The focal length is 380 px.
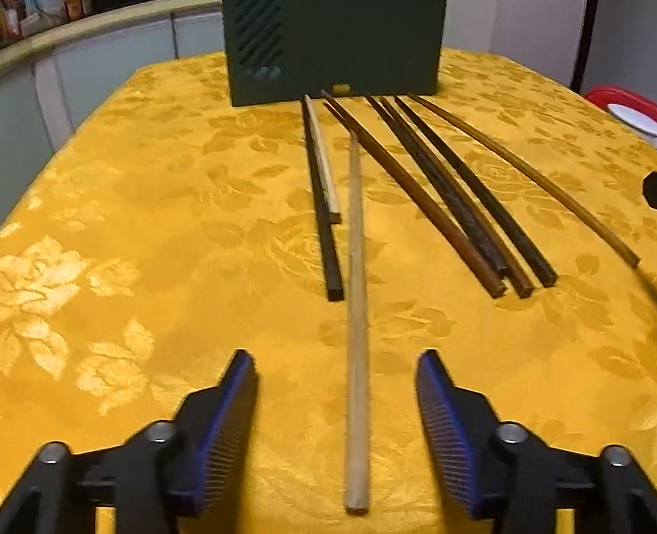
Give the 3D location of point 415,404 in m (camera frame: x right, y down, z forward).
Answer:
(0.029, 0.046, 0.119)

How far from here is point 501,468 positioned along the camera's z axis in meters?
0.07

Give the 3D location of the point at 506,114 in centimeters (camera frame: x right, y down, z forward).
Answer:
(17.9, -15.4, 33.3)

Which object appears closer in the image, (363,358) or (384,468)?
(384,468)

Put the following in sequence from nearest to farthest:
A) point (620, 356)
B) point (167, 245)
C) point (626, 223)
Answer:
1. point (620, 356)
2. point (167, 245)
3. point (626, 223)

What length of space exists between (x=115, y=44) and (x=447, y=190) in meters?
1.02

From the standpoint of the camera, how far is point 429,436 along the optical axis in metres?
0.11

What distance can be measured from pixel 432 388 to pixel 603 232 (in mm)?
170

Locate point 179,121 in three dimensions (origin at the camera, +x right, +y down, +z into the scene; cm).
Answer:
(-13.4, -13.0, 30.6)

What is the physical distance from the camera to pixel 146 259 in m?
0.17

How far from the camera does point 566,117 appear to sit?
350 millimetres

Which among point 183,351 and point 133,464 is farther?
point 183,351

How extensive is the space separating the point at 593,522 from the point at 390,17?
0.37 m

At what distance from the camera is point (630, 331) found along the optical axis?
13.6 cm

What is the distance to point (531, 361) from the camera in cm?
12.9

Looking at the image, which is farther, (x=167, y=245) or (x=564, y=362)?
(x=167, y=245)

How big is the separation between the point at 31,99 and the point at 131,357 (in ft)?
3.61

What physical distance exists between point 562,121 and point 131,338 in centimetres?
43.3

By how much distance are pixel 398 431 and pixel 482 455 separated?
4.4cm

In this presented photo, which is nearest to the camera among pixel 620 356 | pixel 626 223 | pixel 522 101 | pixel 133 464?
pixel 133 464

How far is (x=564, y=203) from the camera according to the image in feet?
0.69

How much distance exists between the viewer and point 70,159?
0.26 meters

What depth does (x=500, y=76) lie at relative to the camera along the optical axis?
45.9cm
